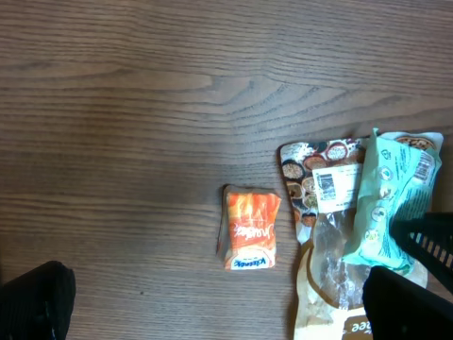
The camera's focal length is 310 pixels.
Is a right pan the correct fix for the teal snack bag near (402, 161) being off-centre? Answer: yes
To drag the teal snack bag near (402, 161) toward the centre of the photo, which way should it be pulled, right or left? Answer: left
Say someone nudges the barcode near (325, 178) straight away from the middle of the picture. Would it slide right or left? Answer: right
